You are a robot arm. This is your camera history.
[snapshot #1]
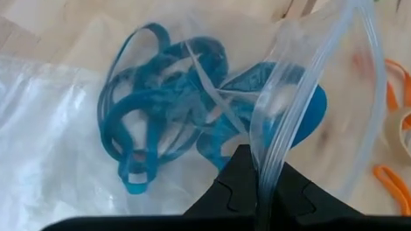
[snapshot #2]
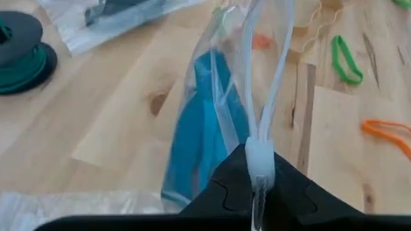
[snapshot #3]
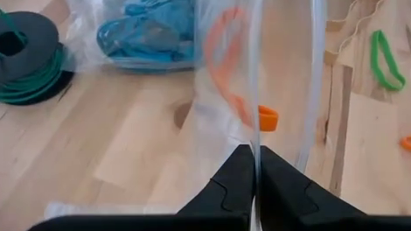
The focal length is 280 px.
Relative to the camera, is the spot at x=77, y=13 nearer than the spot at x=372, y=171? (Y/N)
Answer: N
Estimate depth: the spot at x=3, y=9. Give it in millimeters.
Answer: Around 288 mm.
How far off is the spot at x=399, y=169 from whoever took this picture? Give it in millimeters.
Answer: It's about 219 mm away.
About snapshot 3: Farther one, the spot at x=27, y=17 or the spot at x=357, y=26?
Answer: Looks like the spot at x=357, y=26.
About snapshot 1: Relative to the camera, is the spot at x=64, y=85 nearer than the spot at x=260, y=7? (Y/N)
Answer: Y
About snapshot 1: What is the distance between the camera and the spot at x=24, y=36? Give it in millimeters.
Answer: The camera is 186 mm from the spot at x=24, y=36.
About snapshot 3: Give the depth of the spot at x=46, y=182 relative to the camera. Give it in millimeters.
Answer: Approximately 207 mm.
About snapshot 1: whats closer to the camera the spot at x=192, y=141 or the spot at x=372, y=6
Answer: It looks like the spot at x=192, y=141 is nearer.
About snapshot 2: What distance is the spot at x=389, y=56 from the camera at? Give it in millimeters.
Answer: That's 326 mm.
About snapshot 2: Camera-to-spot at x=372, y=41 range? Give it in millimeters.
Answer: About 341 mm from the camera.
